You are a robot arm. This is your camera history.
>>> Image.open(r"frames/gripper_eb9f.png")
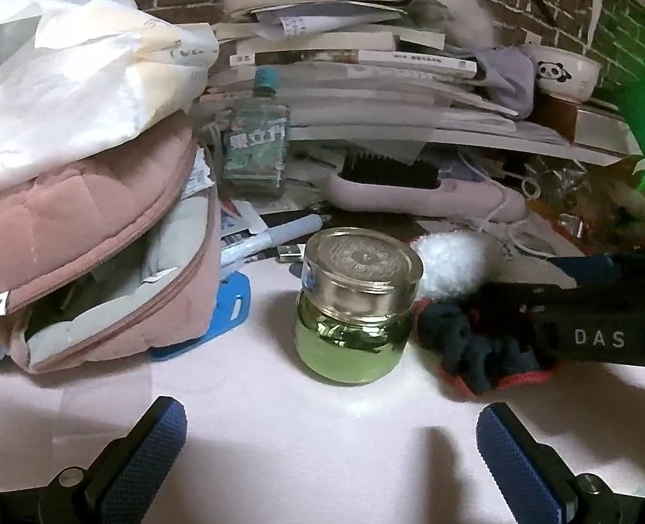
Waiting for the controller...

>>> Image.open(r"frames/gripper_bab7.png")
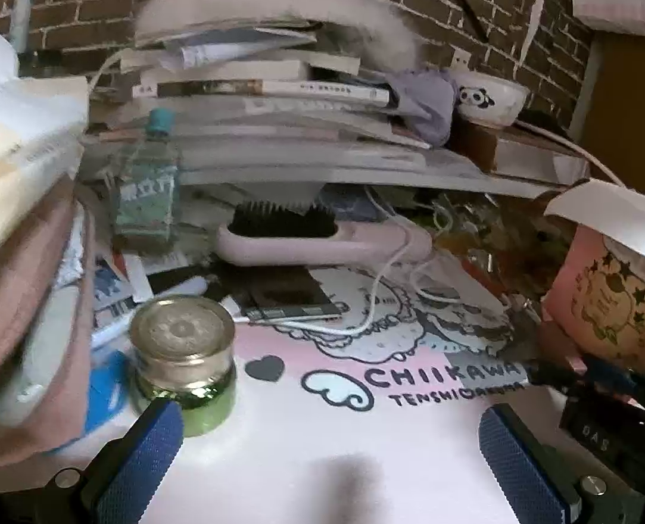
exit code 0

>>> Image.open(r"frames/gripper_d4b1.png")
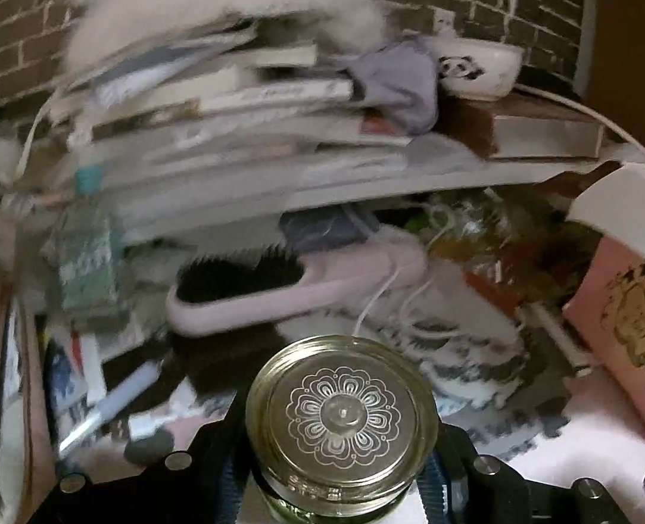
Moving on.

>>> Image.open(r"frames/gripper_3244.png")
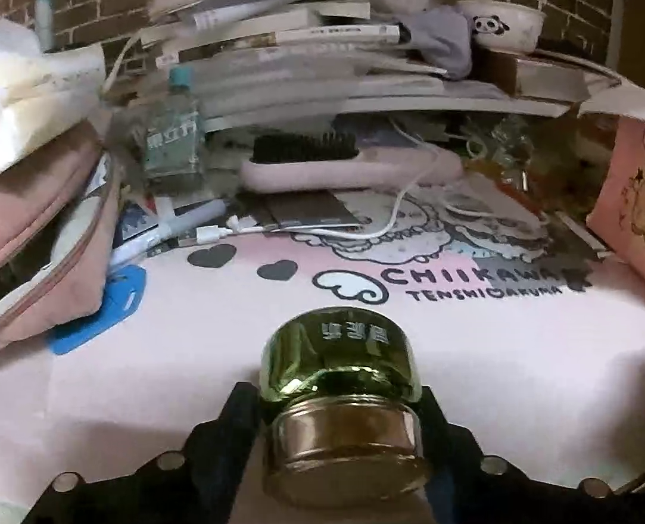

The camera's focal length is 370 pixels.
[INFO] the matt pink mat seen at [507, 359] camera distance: 14.8 centimeters
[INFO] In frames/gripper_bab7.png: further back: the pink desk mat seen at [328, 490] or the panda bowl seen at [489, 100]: the panda bowl
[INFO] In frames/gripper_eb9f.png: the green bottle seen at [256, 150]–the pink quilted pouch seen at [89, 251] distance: 19.8 centimeters
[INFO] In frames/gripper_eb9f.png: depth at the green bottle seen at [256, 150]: 27.6 centimeters
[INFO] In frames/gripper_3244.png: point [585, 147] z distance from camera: 37.4 centimeters
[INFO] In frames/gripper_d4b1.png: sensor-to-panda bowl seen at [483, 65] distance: 28.7 centimeters
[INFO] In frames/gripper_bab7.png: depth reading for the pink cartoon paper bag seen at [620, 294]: 22.5 centimeters
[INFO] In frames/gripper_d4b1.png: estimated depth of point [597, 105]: 55.0 centimeters
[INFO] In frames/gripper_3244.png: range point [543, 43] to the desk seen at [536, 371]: 51.3 centimeters
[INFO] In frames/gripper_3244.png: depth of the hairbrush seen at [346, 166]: 27.9 centimeters
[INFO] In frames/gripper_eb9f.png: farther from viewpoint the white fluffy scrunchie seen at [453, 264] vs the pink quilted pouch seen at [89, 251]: the white fluffy scrunchie
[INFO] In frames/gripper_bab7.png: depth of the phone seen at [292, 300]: 24.6 centimeters
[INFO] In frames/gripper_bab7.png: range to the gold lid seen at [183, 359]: 12.2 centimeters
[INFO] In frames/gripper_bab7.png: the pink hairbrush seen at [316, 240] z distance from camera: 27.9 centimeters
